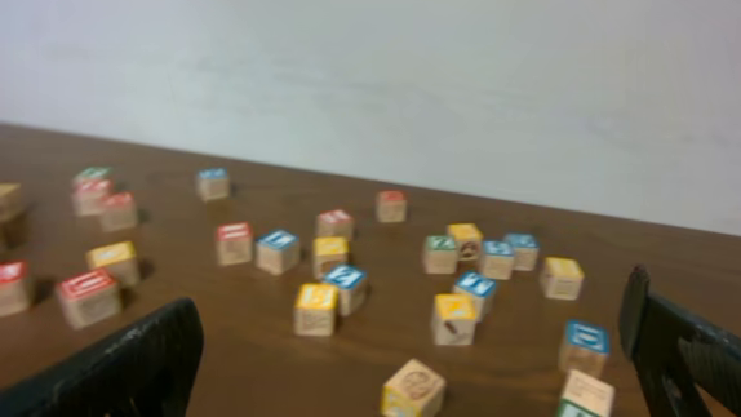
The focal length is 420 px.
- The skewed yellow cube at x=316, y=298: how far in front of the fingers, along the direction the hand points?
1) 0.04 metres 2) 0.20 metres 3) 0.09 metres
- 2) 0.20 metres
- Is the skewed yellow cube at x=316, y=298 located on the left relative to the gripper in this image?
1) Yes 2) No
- 1) Yes
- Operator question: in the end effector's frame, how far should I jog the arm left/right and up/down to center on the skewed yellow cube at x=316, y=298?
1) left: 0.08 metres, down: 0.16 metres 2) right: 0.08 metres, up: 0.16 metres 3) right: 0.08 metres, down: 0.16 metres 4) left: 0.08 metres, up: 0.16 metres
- 1) left: 0.08 metres, down: 0.16 metres
